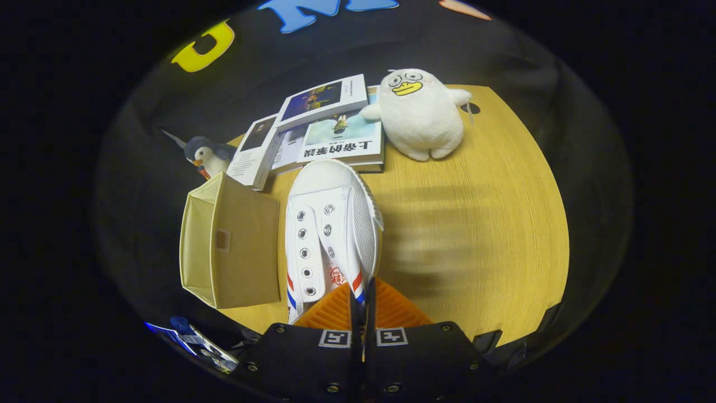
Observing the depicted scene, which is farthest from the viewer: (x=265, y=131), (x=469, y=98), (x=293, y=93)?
(x=293, y=93)

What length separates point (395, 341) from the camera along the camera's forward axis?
0.056m

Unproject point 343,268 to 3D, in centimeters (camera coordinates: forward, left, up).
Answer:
(11.5, 1.3, -4.5)

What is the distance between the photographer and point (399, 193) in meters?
0.341

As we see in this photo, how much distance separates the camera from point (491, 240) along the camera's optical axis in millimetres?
267

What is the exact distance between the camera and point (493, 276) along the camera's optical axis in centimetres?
24.6

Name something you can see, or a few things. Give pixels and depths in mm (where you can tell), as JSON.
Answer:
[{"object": "storage box", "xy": [229, 246], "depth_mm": 251}, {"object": "table", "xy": [475, 235], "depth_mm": 279}, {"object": "white duck plush", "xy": [419, 115], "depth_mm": 240}, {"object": "books", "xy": [319, 129], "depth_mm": 360}, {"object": "white shoe", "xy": [330, 235], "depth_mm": 124}, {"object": "penguin toy", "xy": [208, 157]}]

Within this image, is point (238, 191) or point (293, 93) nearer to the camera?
point (238, 191)

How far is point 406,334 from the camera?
60 millimetres

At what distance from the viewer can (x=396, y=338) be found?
58mm

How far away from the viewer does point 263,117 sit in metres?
0.613

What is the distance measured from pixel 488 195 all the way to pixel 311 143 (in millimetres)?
372

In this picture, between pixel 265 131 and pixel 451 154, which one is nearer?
pixel 451 154

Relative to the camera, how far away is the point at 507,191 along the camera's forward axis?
27.9 cm

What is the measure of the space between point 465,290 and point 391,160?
320 mm

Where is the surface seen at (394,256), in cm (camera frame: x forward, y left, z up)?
(30.9, -5.3, -9.6)

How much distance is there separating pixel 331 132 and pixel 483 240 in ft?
1.234

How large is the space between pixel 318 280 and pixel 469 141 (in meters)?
0.406
